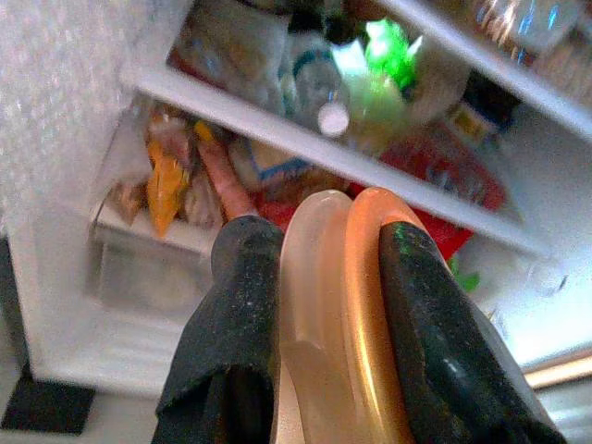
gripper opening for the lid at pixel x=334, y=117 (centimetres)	3.1
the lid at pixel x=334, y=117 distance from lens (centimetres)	37.4
